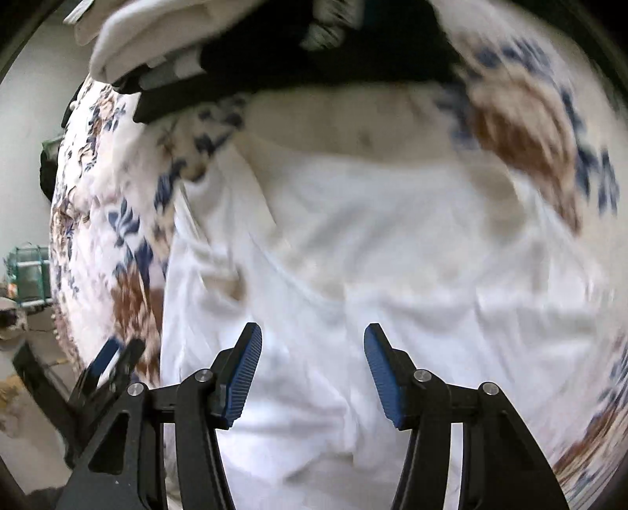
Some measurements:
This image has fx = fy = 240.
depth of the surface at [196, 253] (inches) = 9.1
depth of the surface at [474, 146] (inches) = 5.6
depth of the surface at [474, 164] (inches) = 5.6
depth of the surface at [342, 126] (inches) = 7.0
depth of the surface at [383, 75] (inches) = 6.0
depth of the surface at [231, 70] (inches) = 6.0
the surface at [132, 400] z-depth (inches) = 2.1
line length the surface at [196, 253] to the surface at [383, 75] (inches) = 9.8
